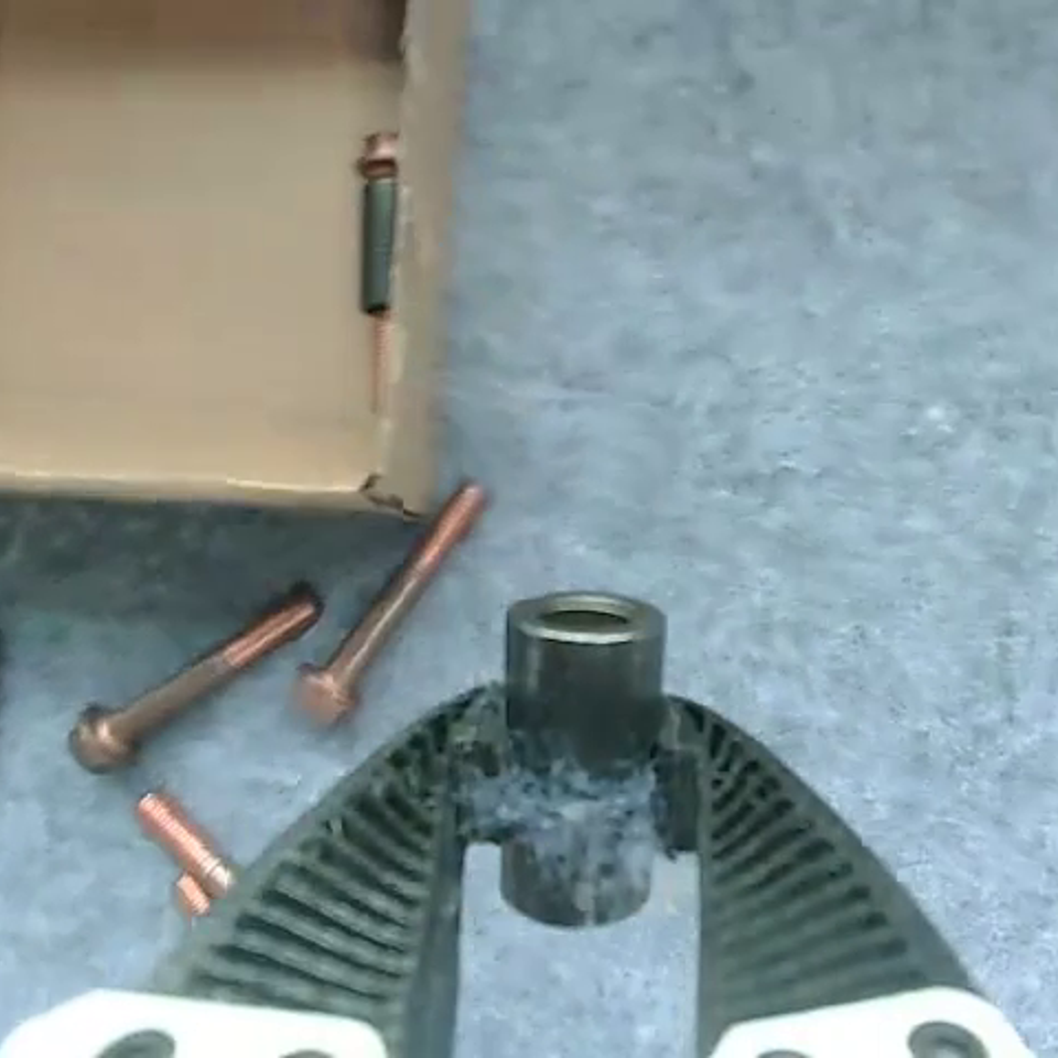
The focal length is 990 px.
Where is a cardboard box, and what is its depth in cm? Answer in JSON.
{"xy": [137, 320], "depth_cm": 28.8}
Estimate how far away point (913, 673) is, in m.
0.263
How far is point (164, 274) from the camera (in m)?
0.288
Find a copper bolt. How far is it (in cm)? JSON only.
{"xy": [329, 688], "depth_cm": 26.4}
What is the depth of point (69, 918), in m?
0.279
